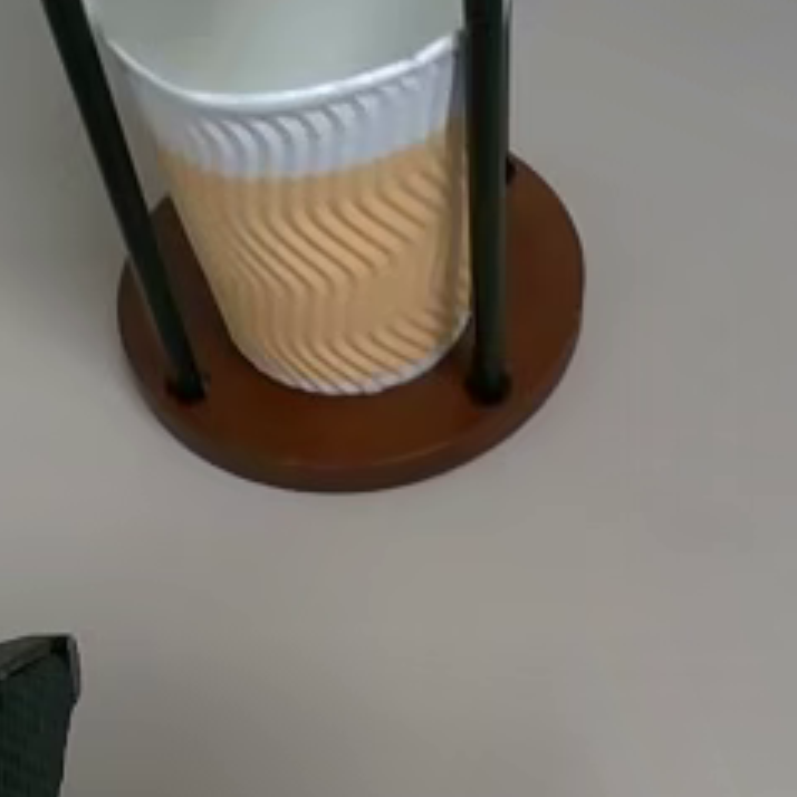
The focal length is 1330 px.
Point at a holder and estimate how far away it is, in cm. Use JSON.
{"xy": [279, 437], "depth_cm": 27.2}
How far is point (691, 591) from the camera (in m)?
0.262
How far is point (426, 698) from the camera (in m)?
0.254
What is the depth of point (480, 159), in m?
0.224
